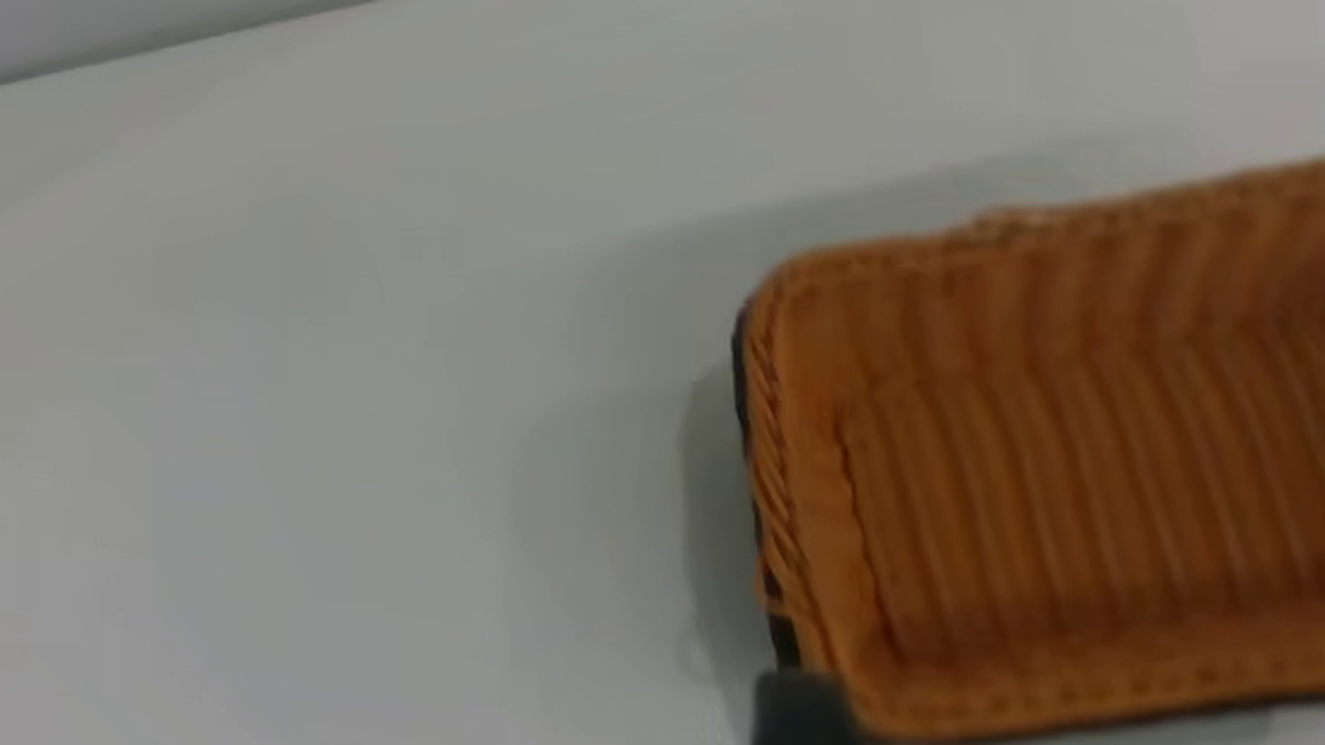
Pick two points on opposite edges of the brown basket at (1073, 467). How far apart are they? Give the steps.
Actual size ≈ 20.1 cm
Opposite edges: (1059, 210), (1122, 718)
Size in the image = √((1122 − 1059)² + (718 − 210)²) = 512 px
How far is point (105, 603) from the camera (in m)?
0.650
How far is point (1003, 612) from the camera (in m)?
0.623
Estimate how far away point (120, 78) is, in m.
0.744
